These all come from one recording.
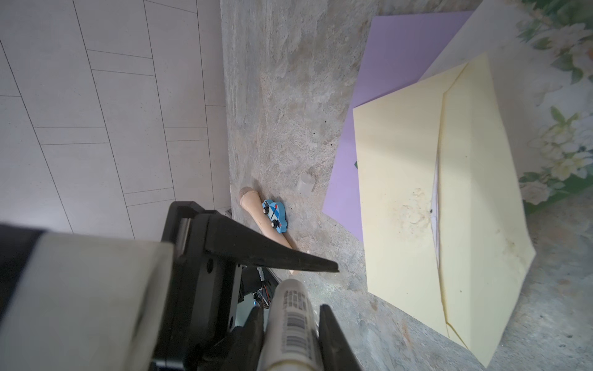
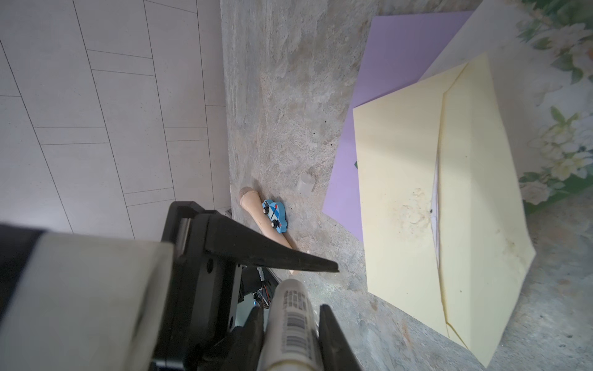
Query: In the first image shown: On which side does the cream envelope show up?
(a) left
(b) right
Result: (b) right
